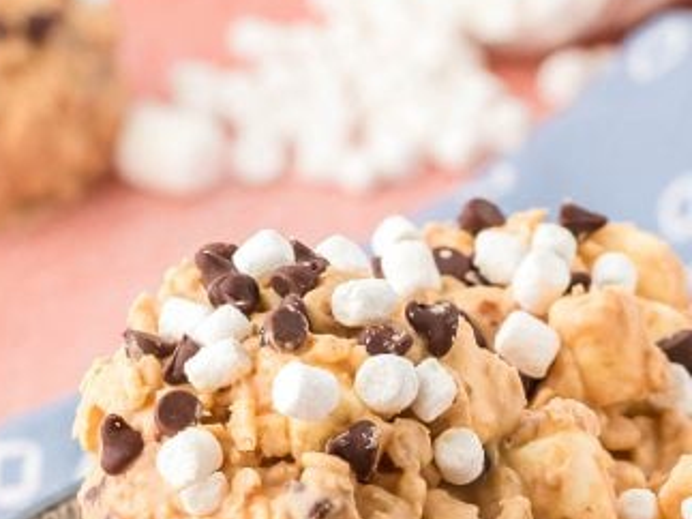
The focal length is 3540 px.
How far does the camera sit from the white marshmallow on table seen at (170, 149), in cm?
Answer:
51.5cm
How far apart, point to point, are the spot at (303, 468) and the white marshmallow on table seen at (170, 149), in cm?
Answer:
21.8cm
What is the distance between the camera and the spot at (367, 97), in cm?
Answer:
53.3cm
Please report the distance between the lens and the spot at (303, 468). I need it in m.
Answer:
0.304m
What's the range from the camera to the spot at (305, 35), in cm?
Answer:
55.0cm
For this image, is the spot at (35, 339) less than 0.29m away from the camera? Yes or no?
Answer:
No
